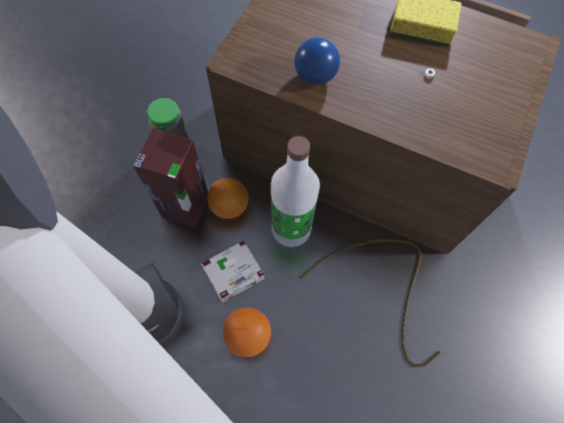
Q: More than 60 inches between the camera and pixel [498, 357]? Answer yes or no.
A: no
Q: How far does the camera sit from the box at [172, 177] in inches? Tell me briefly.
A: 28.4 inches.
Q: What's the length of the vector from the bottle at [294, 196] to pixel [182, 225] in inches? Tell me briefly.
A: Roughly 11.6 inches in a straight line.
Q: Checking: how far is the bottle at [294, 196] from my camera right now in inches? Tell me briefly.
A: Approximately 28.0 inches.
